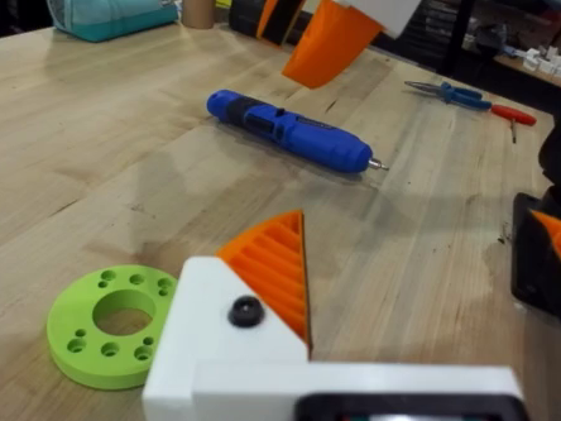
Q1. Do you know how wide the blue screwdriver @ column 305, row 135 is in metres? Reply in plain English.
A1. Approximately 0.042 m.

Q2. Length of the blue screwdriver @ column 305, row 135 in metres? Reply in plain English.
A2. Probably 0.237 m.

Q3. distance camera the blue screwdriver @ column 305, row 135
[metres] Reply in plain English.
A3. It's 0.525 m away.

